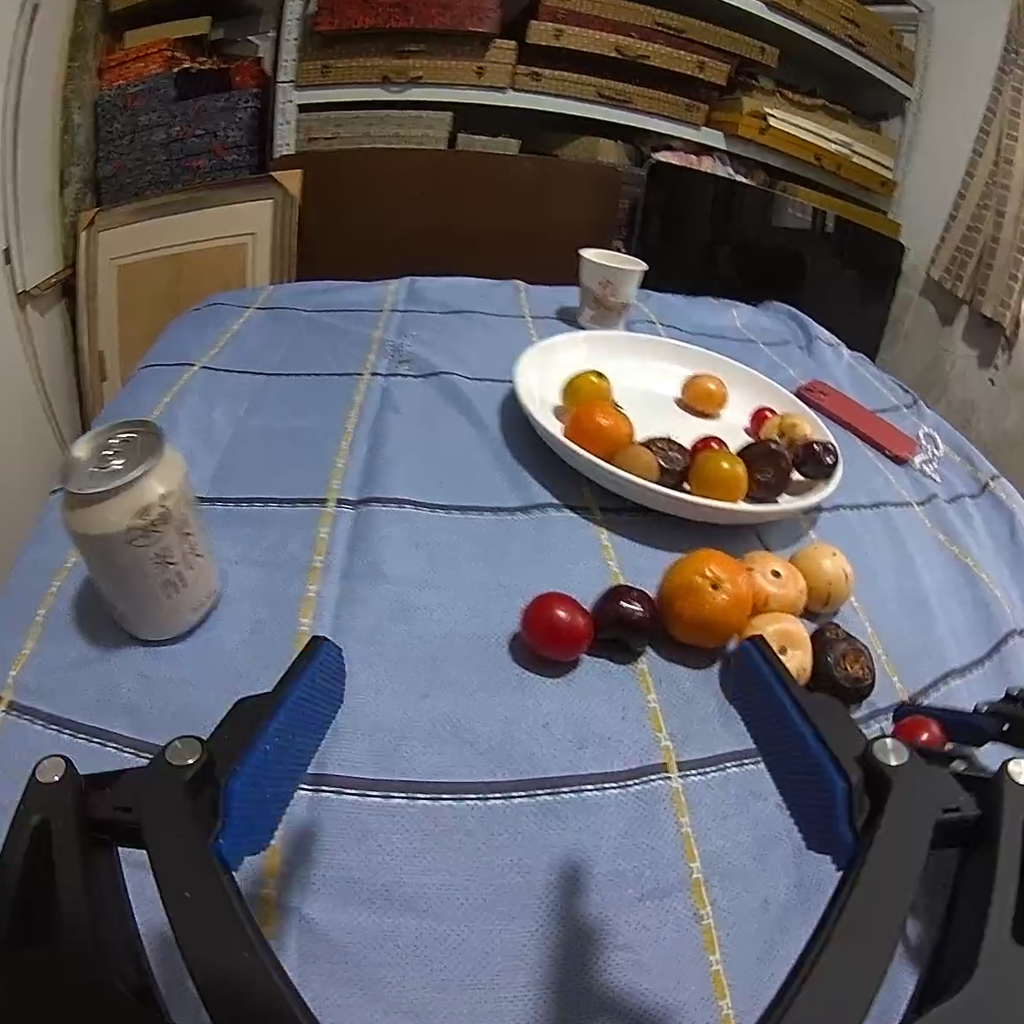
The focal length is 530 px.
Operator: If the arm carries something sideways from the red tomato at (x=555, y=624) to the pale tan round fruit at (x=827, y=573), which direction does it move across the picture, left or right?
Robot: right
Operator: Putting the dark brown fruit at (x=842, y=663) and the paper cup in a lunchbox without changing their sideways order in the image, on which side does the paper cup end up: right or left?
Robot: left
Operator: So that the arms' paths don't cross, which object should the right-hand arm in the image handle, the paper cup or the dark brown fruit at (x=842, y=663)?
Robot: the dark brown fruit
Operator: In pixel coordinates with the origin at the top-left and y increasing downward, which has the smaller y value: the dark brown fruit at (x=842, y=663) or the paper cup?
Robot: the paper cup
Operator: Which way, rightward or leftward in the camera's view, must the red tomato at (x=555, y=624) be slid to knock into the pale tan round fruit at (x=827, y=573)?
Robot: rightward
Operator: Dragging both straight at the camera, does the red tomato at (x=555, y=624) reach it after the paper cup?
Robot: no
